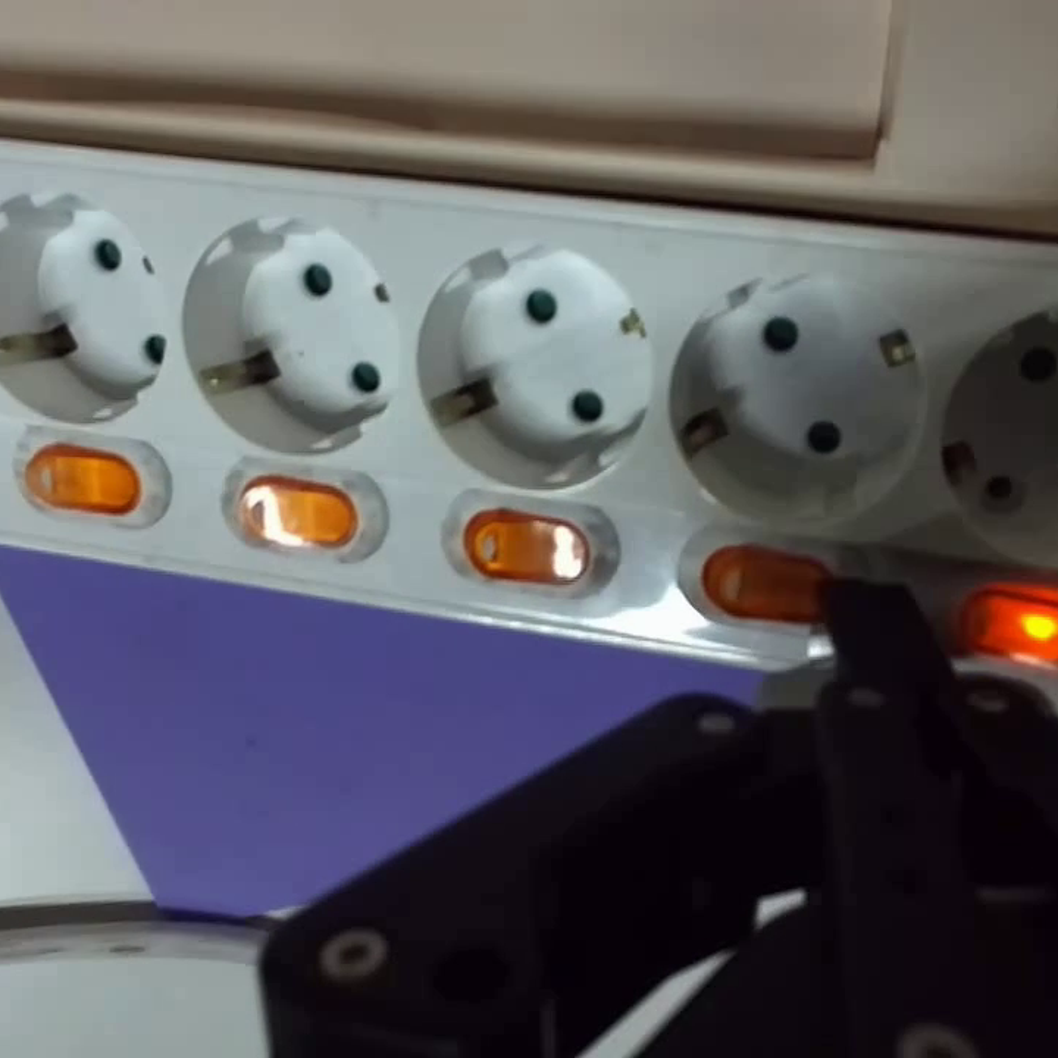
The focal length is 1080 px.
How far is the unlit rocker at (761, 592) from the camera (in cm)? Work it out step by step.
True size ~ 1.3 cm
Endpoints: (757, 621), (769, 548)
Size in the image = sqrt((769 - 757)**2 + (621 - 548)**2) = 74 px
Distance = focal length * true size / size in the image = 1080 * 1.3 / 74 = 19.0 cm
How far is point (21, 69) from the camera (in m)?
0.21
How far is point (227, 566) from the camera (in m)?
0.20
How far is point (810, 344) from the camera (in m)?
0.19
